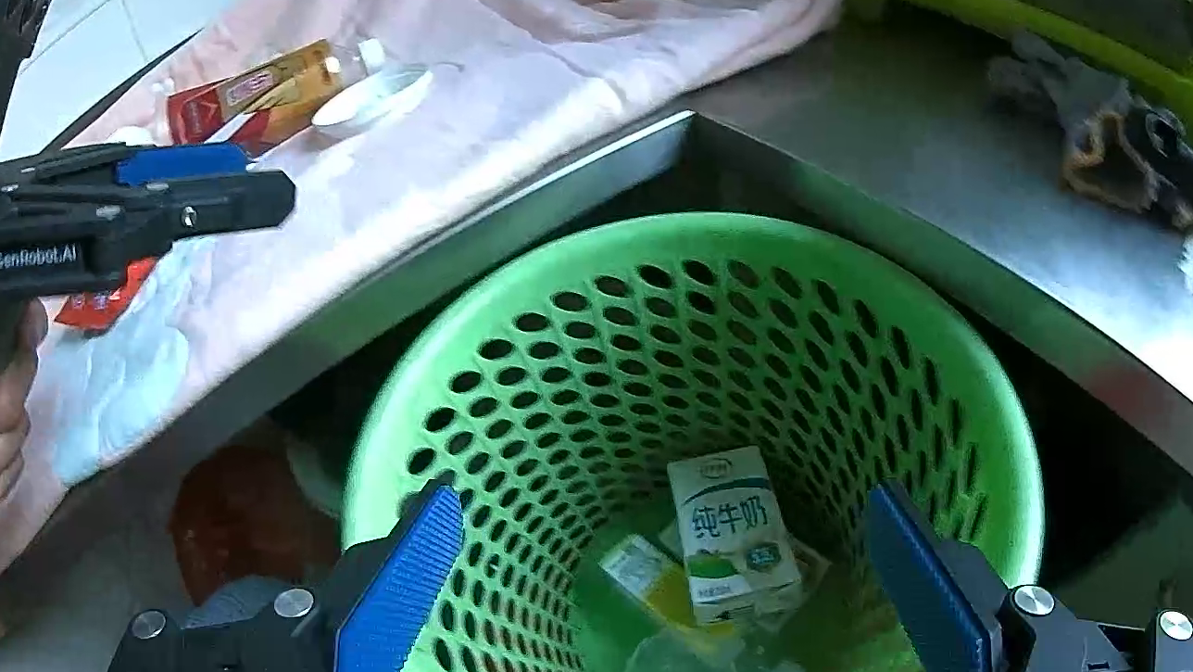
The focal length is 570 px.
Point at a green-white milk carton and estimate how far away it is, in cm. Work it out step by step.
Location: (734, 538)
Edge pixels: (680, 547), (786, 526)
Apparent size = sqrt((786 - 680)^2 + (547 - 526)^2) = 108 px
Actual size ≈ 6.6 cm
Distance from the camera = focal length * actual size / apparent size = 570 * 6.6 / 108 = 34.8 cm
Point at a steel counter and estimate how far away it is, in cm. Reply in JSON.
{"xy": [985, 222], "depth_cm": 22.3}
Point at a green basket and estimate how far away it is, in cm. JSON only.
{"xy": [660, 236], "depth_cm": 28.6}
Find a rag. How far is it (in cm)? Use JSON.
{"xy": [1086, 130], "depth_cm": 22.3}
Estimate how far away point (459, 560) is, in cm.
24.9
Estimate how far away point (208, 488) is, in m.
0.737
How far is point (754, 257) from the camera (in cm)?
28.6
